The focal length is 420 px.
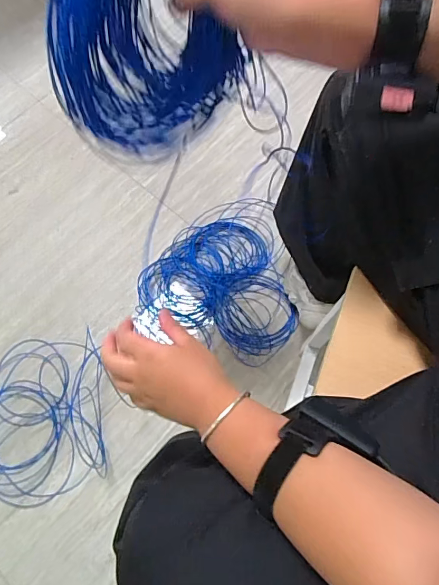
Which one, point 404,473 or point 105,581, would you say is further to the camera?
point 105,581

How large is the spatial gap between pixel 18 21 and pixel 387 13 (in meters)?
1.611

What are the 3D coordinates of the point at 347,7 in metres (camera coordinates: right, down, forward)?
(0.099, -0.222, 0.325)

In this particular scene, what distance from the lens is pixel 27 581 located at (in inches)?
32.23

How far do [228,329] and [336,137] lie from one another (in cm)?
54.2

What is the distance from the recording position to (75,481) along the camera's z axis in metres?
0.863

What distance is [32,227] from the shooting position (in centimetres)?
108.2

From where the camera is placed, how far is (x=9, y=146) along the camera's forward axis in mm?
1164

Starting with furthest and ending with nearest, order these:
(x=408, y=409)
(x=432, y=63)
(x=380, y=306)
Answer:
(x=380, y=306), (x=408, y=409), (x=432, y=63)

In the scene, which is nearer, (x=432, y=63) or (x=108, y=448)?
(x=432, y=63)

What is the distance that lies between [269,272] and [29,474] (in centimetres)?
69.1

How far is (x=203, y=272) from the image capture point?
101.7 centimetres

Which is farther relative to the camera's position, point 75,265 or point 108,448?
point 75,265

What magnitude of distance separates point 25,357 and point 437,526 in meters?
0.906

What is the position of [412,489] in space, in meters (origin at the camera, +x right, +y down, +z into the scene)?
(0.138, 0.141, 0.300)

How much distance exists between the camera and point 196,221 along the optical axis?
1.057 meters

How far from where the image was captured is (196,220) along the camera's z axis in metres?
1.057

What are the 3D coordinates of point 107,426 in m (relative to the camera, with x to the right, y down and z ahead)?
(-0.244, 0.292, 0.905)

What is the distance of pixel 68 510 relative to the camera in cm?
84.7

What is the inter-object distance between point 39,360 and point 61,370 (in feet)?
0.191

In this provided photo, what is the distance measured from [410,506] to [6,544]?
863 millimetres

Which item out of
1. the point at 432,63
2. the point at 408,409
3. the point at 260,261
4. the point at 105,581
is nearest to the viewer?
the point at 432,63

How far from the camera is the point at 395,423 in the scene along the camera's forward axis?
397mm
